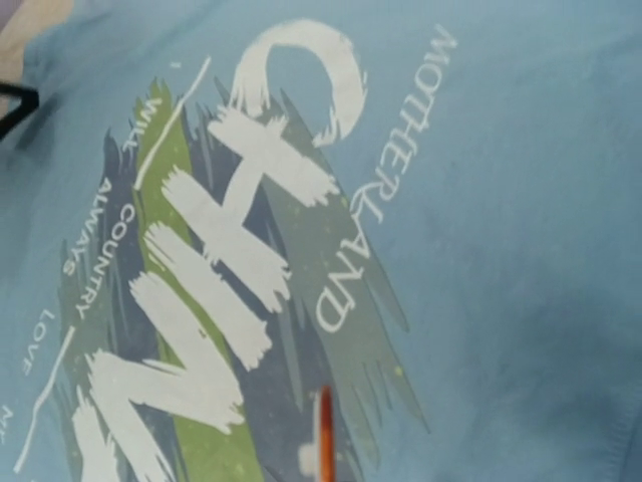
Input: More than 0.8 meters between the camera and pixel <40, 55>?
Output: No.
